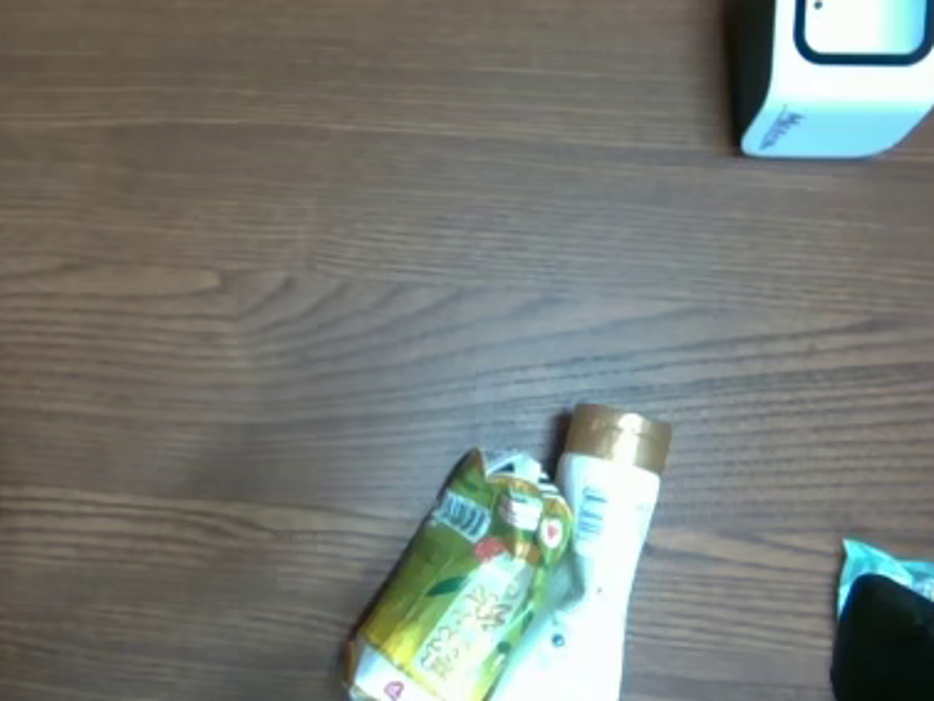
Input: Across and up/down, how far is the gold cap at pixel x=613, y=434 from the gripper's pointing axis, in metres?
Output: The gripper should go 0.099 metres right and 0.135 metres down.
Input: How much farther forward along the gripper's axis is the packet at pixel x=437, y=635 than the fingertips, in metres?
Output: 0.194 metres ahead.
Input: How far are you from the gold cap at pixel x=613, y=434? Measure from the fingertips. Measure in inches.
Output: 11.8 inches from the fingertips.
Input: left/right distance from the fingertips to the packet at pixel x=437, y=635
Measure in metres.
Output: Roughly 0.016 metres right.
